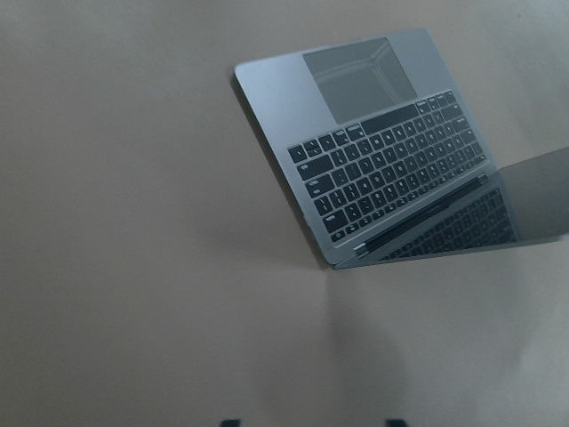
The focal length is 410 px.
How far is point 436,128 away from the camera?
497mm

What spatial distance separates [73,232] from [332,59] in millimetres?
314

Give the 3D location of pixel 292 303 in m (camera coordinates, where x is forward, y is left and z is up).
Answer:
(0.359, -0.007, -0.076)

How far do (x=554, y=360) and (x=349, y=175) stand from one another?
1.149ft

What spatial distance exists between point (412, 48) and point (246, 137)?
27.6 centimetres

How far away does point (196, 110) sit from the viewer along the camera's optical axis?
0.367 m

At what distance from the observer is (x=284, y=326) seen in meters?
0.350

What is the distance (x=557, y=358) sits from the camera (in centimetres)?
50.4

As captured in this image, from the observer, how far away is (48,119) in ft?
1.012

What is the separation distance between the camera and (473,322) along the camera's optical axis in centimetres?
45.3

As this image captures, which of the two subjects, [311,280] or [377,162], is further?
[377,162]

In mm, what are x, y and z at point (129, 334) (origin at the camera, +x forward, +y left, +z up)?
(295, 111, -85)

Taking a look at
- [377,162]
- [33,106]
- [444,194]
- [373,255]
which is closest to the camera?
[33,106]

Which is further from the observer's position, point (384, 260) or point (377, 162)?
point (377, 162)

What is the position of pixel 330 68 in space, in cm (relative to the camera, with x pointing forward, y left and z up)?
(44.5, -4.9, 15.9)

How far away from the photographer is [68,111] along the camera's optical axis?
31.7 centimetres

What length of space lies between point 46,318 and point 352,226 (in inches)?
10.38

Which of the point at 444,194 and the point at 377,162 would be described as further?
the point at 444,194

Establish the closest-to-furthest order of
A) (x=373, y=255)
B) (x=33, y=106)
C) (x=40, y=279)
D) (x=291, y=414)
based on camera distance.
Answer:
(x=40, y=279), (x=33, y=106), (x=291, y=414), (x=373, y=255)

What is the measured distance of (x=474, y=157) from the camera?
0.517m

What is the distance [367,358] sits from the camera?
380 millimetres

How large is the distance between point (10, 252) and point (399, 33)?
47.9 centimetres

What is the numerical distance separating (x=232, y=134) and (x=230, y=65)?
7.3 cm
